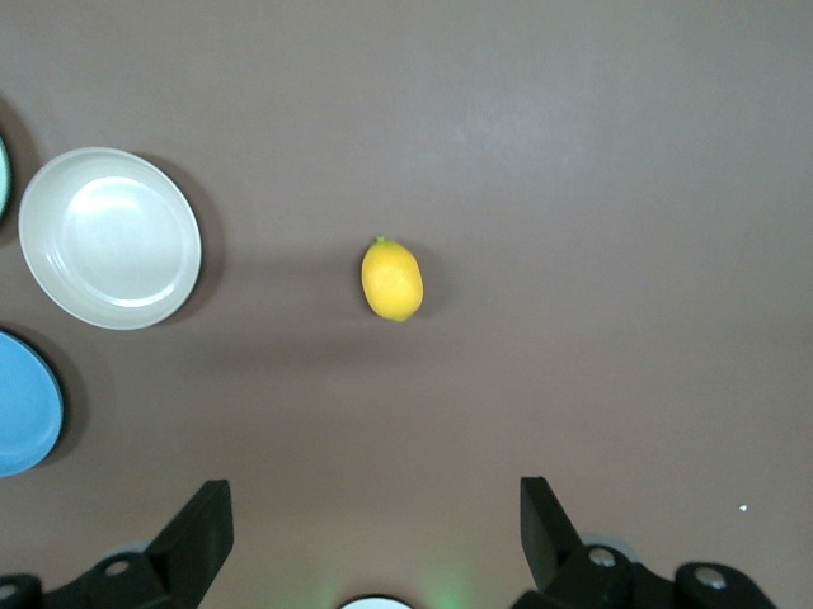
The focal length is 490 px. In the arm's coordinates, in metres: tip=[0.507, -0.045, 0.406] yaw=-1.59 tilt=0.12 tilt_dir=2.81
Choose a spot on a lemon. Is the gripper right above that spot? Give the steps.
Lemon: pixel (390, 272)
Spot straight below the gripper: (407, 287)
Error right in the image ~ -0.017 m
Error up in the image ~ 0.017 m
Image right, in the arm's axes = (cos(yaw), sin(yaw)) = (cos(-1.59), sin(-1.59)) = (-0.019, -1.000)
Image up, in the arm's axes = (-sin(yaw), cos(yaw)) = (1.000, -0.019)
Move = error right * image right + error up * image up = -0.017 * (-0.019, -1.000) + 0.017 * (1.000, -0.019) = (0.017, 0.017) m
New position = tip + move = (0.507, -0.045) + (0.017, 0.017) = (0.524, -0.028) m
Distance to move = sqrt(0.017**2 + 0.017**2) = 0.024 m
Lined up (within 0.02 m)? 0.024 >= 0.02, so no
